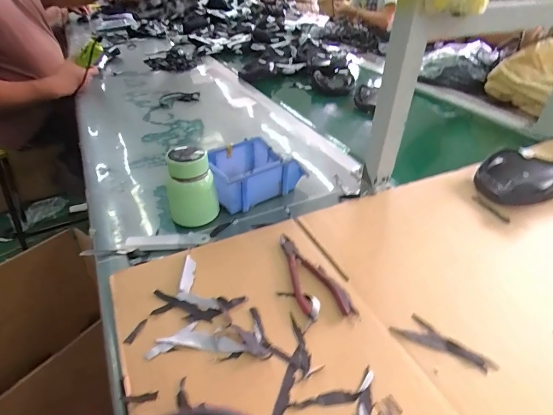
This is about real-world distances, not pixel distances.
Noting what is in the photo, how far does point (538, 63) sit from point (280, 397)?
1.138 metres

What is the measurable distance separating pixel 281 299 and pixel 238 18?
182.7 centimetres

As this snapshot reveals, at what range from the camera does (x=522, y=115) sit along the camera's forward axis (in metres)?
1.063

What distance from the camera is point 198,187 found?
22.23 inches

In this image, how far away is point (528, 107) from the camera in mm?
1033

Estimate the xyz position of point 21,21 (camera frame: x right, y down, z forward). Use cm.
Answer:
(-79.5, -57.9, 107.0)

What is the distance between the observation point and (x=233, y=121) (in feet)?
3.337

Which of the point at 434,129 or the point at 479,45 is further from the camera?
the point at 434,129

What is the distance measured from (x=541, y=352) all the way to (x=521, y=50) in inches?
37.39

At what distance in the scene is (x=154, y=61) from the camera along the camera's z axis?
1.356 metres

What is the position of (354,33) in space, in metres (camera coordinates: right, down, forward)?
(0.371, -0.829, 1.667)

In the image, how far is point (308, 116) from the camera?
1252 mm

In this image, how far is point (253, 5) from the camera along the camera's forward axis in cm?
204.6

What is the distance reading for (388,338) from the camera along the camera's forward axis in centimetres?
41.1

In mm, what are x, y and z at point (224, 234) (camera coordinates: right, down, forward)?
(-86, 44, 567)

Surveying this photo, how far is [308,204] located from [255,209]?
0.099 metres

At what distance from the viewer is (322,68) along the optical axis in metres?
1.228

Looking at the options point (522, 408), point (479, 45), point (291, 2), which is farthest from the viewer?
point (291, 2)

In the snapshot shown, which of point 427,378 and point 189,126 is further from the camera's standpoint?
point 189,126

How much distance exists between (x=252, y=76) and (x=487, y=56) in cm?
77.6

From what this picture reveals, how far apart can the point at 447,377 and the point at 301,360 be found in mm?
158

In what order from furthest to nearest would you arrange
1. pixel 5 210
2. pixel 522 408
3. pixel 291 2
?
pixel 291 2
pixel 5 210
pixel 522 408
